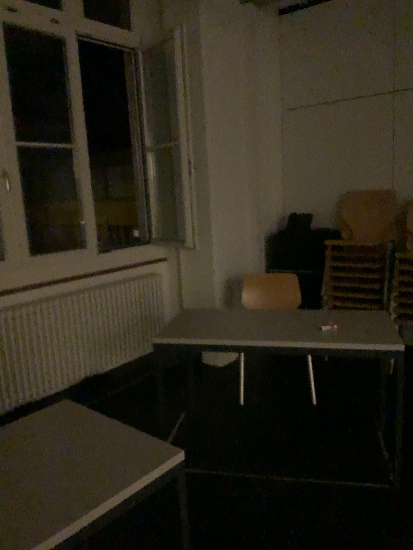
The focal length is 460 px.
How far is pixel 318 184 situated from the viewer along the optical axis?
4184mm

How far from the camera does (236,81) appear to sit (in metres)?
3.80

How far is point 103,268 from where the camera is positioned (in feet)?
11.5

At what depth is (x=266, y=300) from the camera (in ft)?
11.2

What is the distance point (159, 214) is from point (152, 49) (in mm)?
1296

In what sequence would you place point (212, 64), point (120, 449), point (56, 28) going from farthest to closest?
point (212, 64)
point (56, 28)
point (120, 449)

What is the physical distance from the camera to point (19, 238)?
2980 mm

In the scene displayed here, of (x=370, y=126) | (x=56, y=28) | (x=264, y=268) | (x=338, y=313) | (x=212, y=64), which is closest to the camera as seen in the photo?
(x=338, y=313)

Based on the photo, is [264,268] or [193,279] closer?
[193,279]

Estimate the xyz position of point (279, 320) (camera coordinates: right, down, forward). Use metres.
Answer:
(0.44, 0.30, 2.74)

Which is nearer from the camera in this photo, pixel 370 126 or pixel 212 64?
pixel 212 64

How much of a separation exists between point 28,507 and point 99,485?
171 mm

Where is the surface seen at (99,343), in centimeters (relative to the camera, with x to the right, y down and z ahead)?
(-78, 54, 337)

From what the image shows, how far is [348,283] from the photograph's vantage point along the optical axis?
3582mm

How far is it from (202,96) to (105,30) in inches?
33.6

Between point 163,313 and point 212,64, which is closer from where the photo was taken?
point 212,64

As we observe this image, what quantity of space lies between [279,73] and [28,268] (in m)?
2.83

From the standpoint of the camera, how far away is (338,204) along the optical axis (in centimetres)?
408

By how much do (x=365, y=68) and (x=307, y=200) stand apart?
1.17 metres

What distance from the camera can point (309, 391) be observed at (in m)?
3.07

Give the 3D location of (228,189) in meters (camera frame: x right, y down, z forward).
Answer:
(0.19, -0.67, 3.86)

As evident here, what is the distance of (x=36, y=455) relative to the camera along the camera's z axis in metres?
1.34

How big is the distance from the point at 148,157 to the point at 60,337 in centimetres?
160
